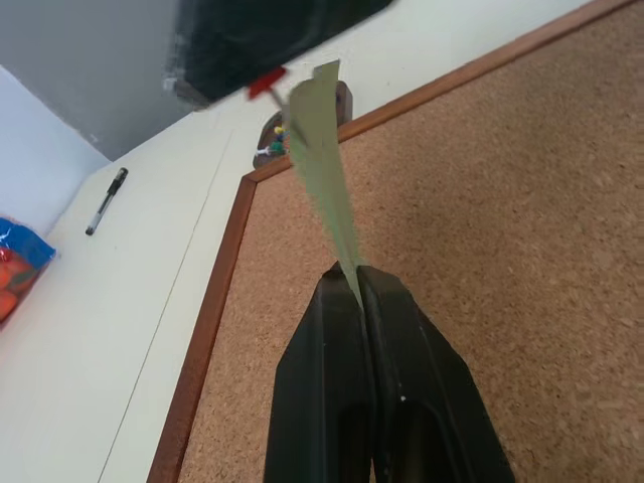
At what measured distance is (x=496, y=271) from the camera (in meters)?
0.145

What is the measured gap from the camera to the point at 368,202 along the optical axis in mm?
212

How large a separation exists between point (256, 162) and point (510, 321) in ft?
0.821

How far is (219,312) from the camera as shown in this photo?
0.729 ft

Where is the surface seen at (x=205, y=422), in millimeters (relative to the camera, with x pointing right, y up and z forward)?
(-52, -81, 179)

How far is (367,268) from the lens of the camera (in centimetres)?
9.0

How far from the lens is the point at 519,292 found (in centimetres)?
13.5

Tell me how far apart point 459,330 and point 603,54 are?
15.1 cm

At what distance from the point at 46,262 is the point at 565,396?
601mm

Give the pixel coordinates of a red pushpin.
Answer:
(265, 83)

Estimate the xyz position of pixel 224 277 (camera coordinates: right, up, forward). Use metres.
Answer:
(-0.058, -0.020, 0.241)

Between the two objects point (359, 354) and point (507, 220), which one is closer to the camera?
point (359, 354)

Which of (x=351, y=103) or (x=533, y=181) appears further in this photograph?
(x=351, y=103)

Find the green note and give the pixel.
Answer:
(325, 162)

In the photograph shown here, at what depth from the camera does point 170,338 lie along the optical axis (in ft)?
0.846

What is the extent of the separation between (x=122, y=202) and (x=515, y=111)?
489 mm

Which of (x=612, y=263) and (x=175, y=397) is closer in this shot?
(x=612, y=263)

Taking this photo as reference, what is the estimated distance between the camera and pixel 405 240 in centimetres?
18.0

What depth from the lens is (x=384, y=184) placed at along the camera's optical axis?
214 mm
